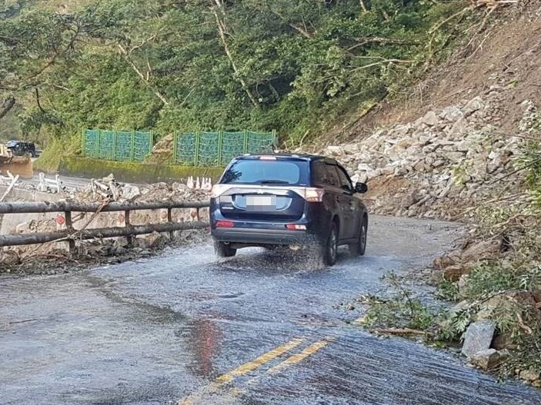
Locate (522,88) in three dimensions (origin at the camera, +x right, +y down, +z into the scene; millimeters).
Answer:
(9185, -4158, 30290)

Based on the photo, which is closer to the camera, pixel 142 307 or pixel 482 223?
pixel 142 307

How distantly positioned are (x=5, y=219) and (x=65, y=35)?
12.3m

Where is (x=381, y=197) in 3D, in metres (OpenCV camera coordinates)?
(3.83, -0.16, 28.34)

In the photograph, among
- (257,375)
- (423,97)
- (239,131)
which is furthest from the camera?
(239,131)

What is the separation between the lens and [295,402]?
18.4ft

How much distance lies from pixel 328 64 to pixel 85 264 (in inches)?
1105

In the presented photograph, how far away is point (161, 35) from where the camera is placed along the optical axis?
50.9 meters

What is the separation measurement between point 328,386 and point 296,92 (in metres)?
35.0

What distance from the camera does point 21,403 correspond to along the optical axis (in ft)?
17.2

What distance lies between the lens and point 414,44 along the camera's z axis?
3910 cm

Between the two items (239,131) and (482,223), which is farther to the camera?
(239,131)

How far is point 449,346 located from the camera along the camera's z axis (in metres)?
7.78

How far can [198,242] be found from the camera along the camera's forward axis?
54.5ft

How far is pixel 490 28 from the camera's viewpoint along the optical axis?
3568 centimetres

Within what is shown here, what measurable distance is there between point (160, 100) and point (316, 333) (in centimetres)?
4760

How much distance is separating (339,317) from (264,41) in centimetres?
3671

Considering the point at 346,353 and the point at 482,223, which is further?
the point at 482,223

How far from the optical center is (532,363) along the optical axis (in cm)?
683

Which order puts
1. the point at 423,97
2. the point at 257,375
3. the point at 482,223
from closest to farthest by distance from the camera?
the point at 257,375 → the point at 482,223 → the point at 423,97

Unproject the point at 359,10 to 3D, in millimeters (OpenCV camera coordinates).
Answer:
(4724, -10218, 43618)

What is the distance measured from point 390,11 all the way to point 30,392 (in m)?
39.3

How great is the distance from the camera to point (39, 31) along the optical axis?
67.1 feet
